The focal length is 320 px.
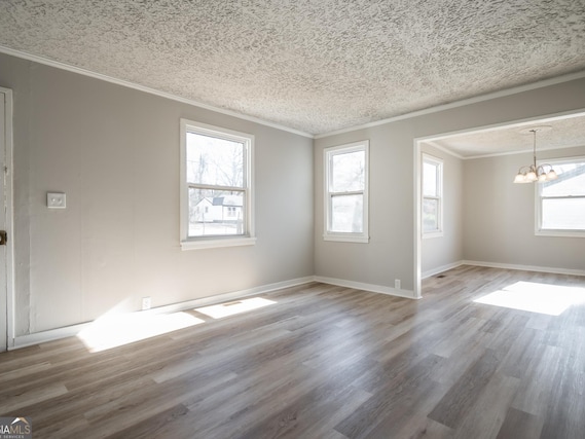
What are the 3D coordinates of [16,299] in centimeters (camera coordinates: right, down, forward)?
(-243, 71, 282)

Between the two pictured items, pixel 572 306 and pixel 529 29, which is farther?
pixel 572 306

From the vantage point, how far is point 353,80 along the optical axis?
3436 mm

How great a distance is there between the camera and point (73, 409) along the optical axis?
1933 mm

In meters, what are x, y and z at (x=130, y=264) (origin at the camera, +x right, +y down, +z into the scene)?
(-1.77, 0.49, 3.48)

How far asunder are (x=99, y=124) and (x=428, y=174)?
18.7 ft

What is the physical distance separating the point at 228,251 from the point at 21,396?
2.62m

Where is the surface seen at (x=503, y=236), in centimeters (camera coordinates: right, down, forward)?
(475, 39, 713)

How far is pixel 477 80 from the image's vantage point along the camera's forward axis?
11.3 feet

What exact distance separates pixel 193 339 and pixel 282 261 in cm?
236

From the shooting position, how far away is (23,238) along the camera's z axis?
2846 millimetres

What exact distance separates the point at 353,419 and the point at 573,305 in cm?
393

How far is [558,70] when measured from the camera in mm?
3166

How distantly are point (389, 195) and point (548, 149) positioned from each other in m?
4.34

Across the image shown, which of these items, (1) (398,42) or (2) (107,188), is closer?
(1) (398,42)

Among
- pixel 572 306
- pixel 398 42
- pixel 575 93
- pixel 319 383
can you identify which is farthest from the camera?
pixel 572 306

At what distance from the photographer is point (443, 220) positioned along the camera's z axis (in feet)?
22.2

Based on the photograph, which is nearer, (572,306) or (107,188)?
(107,188)

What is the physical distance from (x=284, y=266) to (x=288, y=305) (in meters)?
1.15

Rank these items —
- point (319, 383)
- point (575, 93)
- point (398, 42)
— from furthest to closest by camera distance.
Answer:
point (575, 93)
point (398, 42)
point (319, 383)

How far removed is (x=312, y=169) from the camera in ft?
18.7

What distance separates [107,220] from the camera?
332 cm

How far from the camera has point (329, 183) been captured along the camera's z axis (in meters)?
5.58
